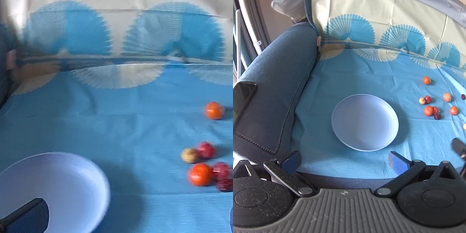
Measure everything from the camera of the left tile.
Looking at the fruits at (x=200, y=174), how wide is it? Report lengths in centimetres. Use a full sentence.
Measured across, the fruits at (x=200, y=174) comes to 3.8 centimeters.
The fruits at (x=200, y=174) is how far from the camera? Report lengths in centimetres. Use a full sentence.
The fruits at (x=200, y=174) is at a depth of 43.0 centimeters.
